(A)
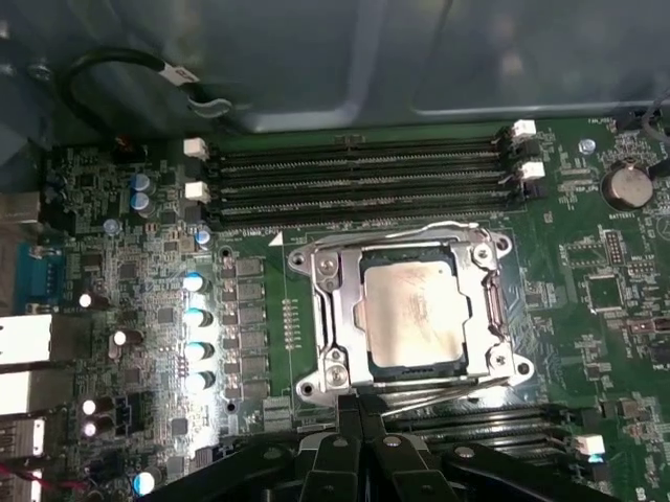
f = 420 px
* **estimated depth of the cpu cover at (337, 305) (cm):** 18
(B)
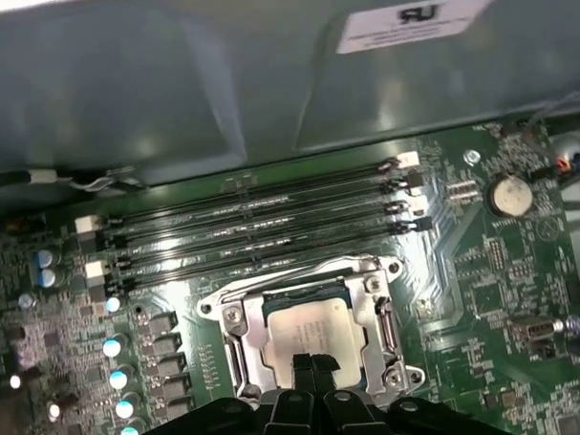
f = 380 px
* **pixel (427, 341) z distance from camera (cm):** 19
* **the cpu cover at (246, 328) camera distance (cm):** 18
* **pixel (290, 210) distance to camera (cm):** 19
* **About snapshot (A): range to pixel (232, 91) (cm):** 17
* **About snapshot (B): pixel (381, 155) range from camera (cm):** 19
